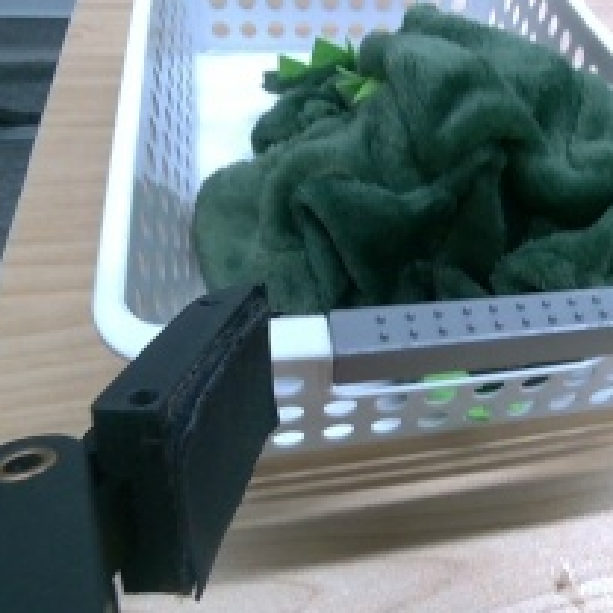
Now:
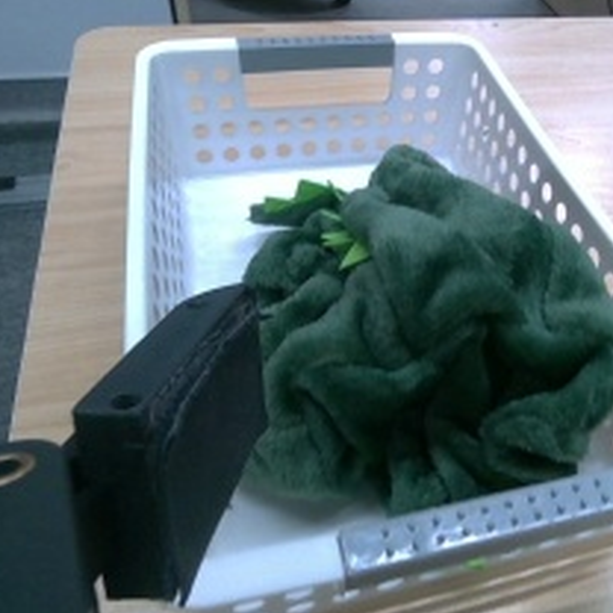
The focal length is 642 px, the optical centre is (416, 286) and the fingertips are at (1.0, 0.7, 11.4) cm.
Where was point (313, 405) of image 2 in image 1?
[314, 225]
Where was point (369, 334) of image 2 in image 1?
[378, 154]
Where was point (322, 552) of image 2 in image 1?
[309, 332]
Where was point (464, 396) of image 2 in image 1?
[477, 239]
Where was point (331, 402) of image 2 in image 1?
[332, 219]
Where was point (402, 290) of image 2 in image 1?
[416, 103]
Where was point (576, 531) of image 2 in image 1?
[593, 354]
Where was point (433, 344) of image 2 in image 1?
[447, 167]
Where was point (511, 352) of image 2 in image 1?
[531, 186]
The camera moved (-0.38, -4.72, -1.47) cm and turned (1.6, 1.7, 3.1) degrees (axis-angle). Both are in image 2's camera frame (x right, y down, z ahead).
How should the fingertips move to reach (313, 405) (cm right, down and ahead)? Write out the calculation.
In image 1: (314, 225)
Lens distortion: small
Without the rotation = (314, 225) rotated by (-1.6, -1.7, -3.1) degrees = (292, 249)
Shift in y = 249 - 405 = -156 px
Pixels from centre = 249 - 286 = -37 px
Depth = (focal length * move down - pixels from centre * move ahead) / shift = (642 * (-4.72) - (-37) * (-1.47)) / (-156) = (-3030.24 - 54.39) / (-156) = -3084.63 / (-156) = 19.8 cm
Right of the camera = (x - centre x) * depth / focal length = (313 - 416) * 19.8 / 642 = -3.2 cm
Down from the camera = (y - centre y) * depth / focal length = (405 - 286) * 19.8 / 642 = 3.7 cm
Offset = (right, down, depth) - fingertips = (-3.2, 3.7, 19.8) - (1.0, 0.7, 11.4) = (-4.2, 3.0, 8.4) cm
Between the fingers? no
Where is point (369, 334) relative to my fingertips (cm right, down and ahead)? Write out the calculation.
In image 1: (378, 154)
Lens distortion: small
Without the rotation = (378, 154) rotated by (-1.6, -1.7, -3.1) degrees = (353, 175)
Shift in y = 175 - 334 = -159 px
Pixels from centre = 175 - 286 = -111 px
Depth = (focal length * move down - pixels from centre * move ahead) / shift = (642 * (-4.72) - (-111) * (-1.47)) / (-159) = (-3030.24 - 163.17) / (-159) = -3193.41 / (-159) = 20.1 cm
Right of the camera = (x - centre x) * depth / focal length = (369 - 416) * 20.1 / 642 = -1.5 cm
Down from the camera = (y - centre y) * depth / focal length = (334 - 286) * 20.1 / 642 = 1.5 cm
Offset = (right, down, depth) - fingertips = (-1.5, 1.5, 20.1) - (1.0, 0.7, 11.4) = (-2.5, 0.8, 8.7) cm
Between the fingers? no
